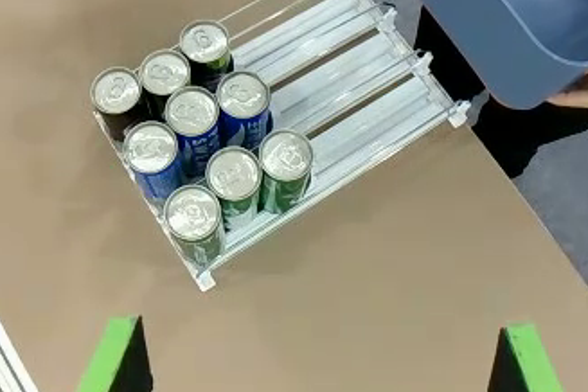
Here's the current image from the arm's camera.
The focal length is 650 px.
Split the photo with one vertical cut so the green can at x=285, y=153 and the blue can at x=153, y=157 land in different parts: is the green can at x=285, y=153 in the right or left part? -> right
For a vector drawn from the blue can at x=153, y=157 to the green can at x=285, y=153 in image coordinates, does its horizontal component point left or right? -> right
